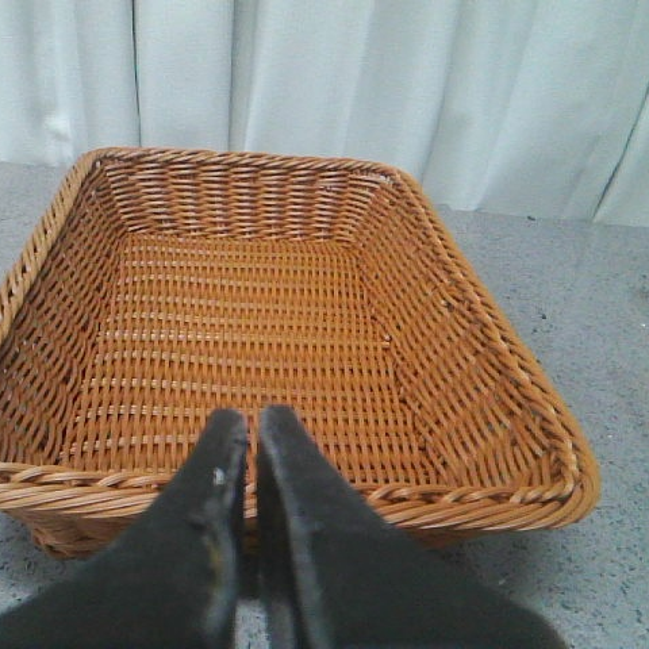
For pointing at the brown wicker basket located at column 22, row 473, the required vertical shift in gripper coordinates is down.
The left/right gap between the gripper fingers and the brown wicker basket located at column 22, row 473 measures 7.0 centimeters left.
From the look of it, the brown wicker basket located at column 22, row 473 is 21.0 centimeters from the camera.
